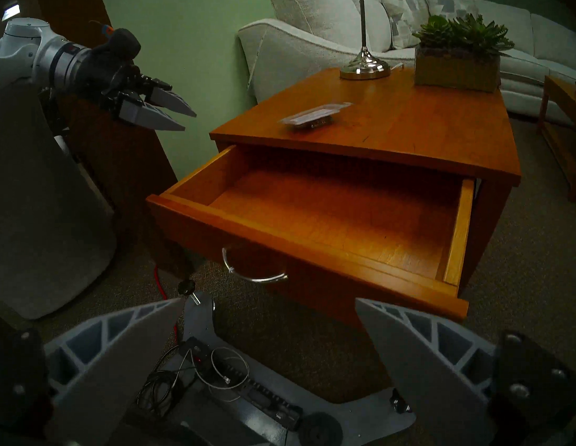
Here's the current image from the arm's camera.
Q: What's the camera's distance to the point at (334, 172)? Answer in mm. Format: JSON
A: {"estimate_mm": 541}
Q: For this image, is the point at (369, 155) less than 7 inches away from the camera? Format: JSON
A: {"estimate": false}
